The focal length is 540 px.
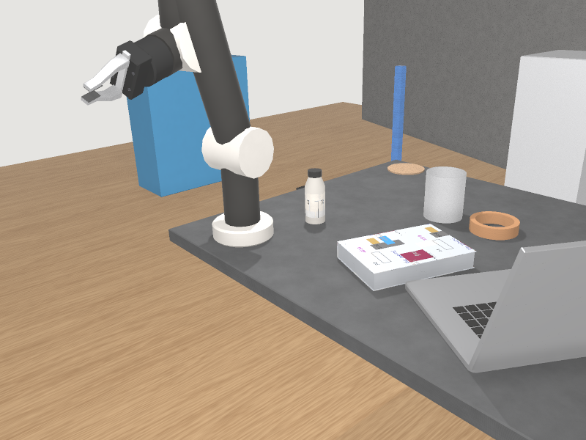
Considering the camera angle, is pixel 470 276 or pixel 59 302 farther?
pixel 59 302

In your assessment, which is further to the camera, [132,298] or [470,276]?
[132,298]

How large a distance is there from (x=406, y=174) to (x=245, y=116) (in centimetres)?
62.4

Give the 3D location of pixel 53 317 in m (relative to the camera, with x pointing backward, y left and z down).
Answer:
(-2.449, 1.092, 0.443)

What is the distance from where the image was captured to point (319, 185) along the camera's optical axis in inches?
44.96

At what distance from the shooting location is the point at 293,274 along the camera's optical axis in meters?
0.958

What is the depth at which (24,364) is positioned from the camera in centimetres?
212.7

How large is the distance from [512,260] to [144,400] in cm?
143.4

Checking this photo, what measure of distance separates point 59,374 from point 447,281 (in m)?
1.716

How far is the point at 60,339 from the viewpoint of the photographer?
228.0cm

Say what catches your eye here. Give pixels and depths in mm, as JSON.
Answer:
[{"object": "coaster", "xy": [406, 169], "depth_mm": 1518}, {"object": "bottle", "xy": [315, 197], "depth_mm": 1147}, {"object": "book", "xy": [404, 256], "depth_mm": 940}]

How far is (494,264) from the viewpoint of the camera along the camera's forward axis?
974 mm

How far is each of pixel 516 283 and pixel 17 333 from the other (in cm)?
231.1

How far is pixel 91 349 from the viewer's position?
221.1 centimetres

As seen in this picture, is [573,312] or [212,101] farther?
[212,101]

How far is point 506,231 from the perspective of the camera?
106.3cm

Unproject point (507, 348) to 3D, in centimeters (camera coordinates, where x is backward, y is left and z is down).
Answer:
(-66.9, -26.8, 16.0)

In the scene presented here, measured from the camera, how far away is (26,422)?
1829mm
